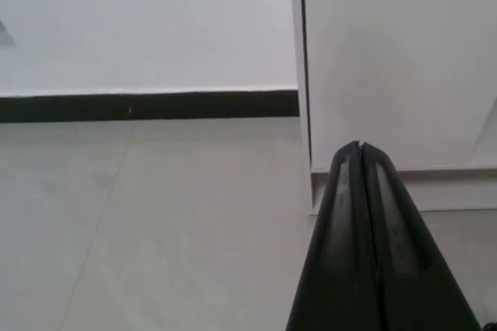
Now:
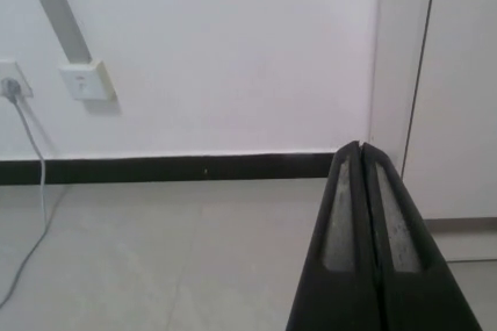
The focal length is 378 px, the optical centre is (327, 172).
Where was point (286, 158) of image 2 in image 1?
[212, 97]
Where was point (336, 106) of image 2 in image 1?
[260, 38]
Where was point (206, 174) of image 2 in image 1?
[127, 114]
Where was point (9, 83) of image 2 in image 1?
out of view
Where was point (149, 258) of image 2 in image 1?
[62, 205]
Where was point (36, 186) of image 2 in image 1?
out of view
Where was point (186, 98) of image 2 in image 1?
[85, 28]
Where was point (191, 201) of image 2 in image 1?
[111, 144]
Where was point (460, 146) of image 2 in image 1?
[367, 94]
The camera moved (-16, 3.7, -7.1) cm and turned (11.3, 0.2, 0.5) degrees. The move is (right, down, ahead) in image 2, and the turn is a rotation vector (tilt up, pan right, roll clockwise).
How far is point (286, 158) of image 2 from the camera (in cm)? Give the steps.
Match in image 1: (212, 97)
Lens distortion: small
Corrected for the turn = (212, 97) rotated by (-11.3, -0.2, -0.5) degrees = (212, 173)
Shift in x = 212 - 286 = -74 px
Pixels from centre = 212 - 327 = -115 px
Depth = (focal length * move right - pixels from centre * move ahead) / shift = (378 * (-16) - (-115) * (-7.1)) / (-74) = (-6048 - 816.5) / (-74) = -6864.5 / (-74) = 92.8 cm
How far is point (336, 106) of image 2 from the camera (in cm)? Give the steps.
Match in image 1: (260, 38)
Lens distortion: small
Corrected for the turn = (260, 38) rotated by (-11.3, -0.2, -0.5) degrees = (261, 118)
Shift in x = 261 - 336 = -75 px
Pixels from centre = 261 - 327 = -66 px
Depth = (focal length * move right - pixels from centre * move ahead) / shift = (378 * (-16) - (-66) * (-7.1)) / (-75) = (-6048 - 468.6) / (-75) = -6516.6 / (-75) = 86.9 cm
